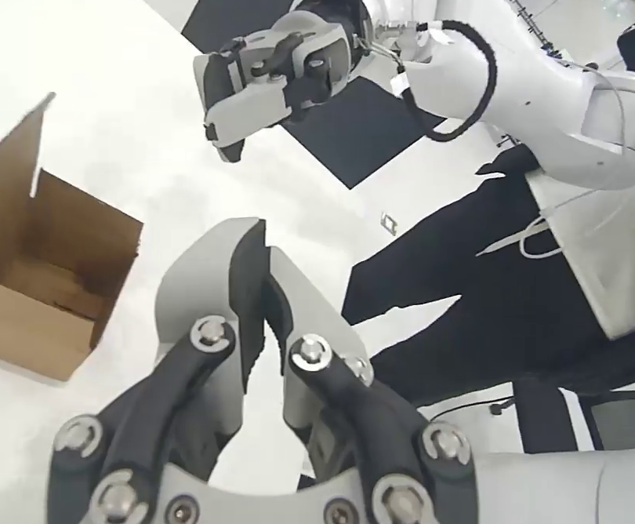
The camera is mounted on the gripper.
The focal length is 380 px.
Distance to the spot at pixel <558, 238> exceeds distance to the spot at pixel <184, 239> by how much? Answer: About 241 mm.
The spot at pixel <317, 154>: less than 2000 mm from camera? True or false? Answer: True.
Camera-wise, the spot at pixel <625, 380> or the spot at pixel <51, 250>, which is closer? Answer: The spot at pixel <51, 250>.
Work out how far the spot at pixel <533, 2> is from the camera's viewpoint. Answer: About 5501 mm.
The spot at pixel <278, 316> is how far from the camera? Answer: About 105 mm.
